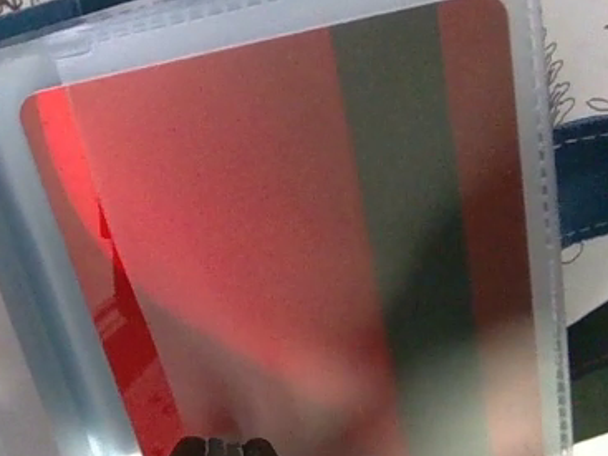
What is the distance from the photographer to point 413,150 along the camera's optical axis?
8.1cm

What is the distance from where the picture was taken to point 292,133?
0.079 meters

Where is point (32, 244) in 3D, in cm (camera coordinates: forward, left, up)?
(8.3, 3.3, -0.2)

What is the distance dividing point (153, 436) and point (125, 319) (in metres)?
0.019

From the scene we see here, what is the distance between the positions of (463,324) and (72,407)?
51 mm

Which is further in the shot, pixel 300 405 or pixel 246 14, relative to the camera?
pixel 300 405

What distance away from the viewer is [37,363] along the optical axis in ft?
0.287

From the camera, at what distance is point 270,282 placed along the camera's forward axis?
0.086 meters

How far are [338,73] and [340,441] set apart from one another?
0.048 m

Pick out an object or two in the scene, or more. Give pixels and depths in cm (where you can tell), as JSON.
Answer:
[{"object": "clear sleeve", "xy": [486, 52]}, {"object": "sleeved red card", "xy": [270, 236], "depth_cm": 8.4}]

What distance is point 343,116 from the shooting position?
78 millimetres

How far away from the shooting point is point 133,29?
0.074 m

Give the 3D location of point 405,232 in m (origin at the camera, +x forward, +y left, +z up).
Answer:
(0.085, -0.011, -0.001)

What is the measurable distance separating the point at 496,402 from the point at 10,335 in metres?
0.062

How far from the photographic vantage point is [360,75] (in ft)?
0.251

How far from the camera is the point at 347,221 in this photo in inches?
3.29
